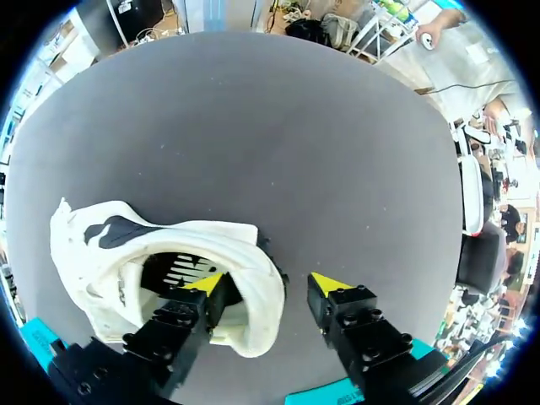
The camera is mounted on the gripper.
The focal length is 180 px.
The distance from the camera to the surface at (402, 200) comes out to 230 mm.
The distance from the camera to the surface at (402, 178) comes out to 232 mm.
The distance from the camera to the surface at (204, 142) comes out to 179 mm.
The distance from the camera to the surface at (237, 159) comes out to 185 mm.
